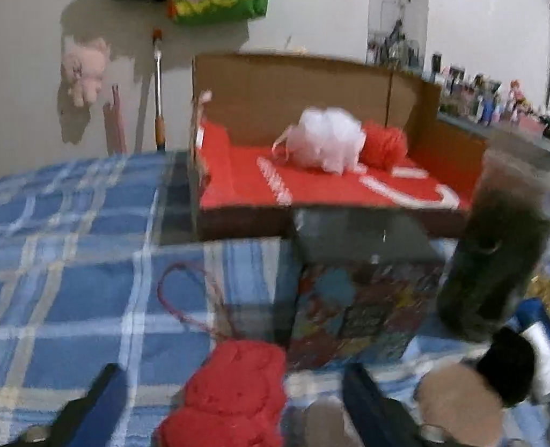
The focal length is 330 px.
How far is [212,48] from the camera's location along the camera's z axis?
1096 millimetres

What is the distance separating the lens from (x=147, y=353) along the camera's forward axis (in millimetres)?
144

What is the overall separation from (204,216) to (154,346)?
3.55 inches

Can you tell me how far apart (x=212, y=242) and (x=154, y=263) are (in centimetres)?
4.1

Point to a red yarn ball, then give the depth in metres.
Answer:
(385, 141), 0.416 metres

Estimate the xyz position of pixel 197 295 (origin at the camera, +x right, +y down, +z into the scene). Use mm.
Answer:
(-45, 42, 184)

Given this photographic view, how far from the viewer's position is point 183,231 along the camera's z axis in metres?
0.25

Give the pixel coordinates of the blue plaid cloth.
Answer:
(19,283)

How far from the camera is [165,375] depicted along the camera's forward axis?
0.439 feet

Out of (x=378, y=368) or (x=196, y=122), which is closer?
(x=378, y=368)

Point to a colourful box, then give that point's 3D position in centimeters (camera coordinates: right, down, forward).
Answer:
(361, 315), at (3.8, 3.8, 13.5)

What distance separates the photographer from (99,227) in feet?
0.81

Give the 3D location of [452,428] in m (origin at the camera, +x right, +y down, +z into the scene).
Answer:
(0.085, 0.087, 0.112)

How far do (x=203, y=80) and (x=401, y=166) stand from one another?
11.79 inches

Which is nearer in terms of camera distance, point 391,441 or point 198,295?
point 391,441

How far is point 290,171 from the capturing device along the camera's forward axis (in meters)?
0.38

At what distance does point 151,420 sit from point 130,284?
0.315 feet

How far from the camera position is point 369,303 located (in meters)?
0.13

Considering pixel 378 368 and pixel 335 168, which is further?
pixel 335 168

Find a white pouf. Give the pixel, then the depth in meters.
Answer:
(327, 138), 0.356 meters

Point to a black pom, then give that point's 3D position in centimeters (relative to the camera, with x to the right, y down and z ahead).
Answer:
(507, 369), at (12.1, 6.5, 12.4)

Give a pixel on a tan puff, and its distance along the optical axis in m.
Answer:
(457,407), 0.122 m

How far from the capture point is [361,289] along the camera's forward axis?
127 mm
